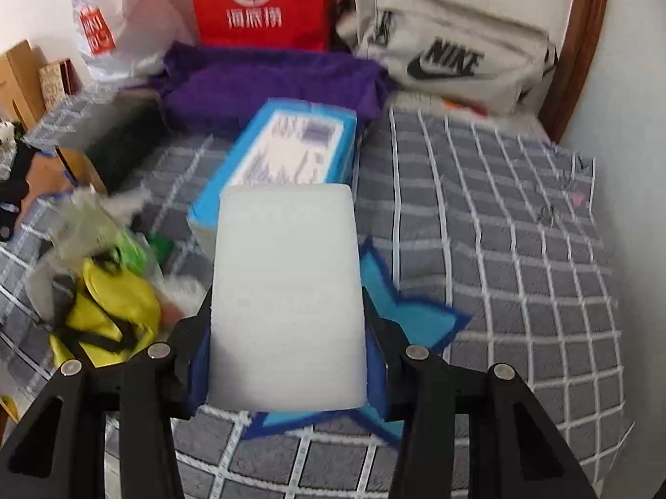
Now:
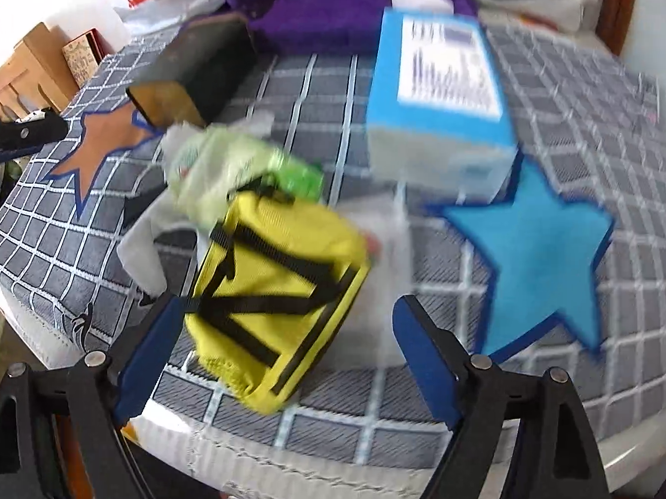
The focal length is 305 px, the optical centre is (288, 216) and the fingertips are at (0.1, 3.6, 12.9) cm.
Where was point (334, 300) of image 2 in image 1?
[131, 348]
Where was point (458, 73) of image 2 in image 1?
[290, 172]
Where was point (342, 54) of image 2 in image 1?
[229, 138]
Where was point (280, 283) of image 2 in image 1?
[107, 328]
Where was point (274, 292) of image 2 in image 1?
[103, 334]
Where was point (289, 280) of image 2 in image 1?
[112, 327]
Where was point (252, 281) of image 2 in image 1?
[93, 323]
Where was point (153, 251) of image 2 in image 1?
[49, 286]
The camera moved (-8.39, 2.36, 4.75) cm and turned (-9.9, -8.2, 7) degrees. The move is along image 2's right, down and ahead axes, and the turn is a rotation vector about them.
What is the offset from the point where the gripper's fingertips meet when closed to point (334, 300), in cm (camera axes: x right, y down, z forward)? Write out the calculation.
Same point in image 1: (131, 348)
Lens distortion: too large to triangulate
Depth by eye ≈ 13.3 cm
Right of the camera ≈ 2.1 cm
Down from the camera ≈ 3.8 cm
Offset = (right, down, depth) - fingertips = (2.1, 3.8, 13.3) - (0.1, 3.6, 12.9) = (2.0, 0.2, 0.4) cm
Would closing now pinch that exact spot? yes
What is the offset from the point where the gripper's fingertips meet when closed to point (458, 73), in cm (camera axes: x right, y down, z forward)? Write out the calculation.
Same point in image 1: (290, 172)
Lens distortion: too large to triangulate
Depth by eye ≈ 15.8 cm
Right of the camera ≈ 10.9 cm
Down from the camera ≈ -9.2 cm
Offset = (right, down, depth) - fingertips = (10.9, -9.2, 15.8) - (0.1, 3.6, 12.9) = (10.8, -12.8, 2.9) cm
Would closing now pinch that exact spot? no
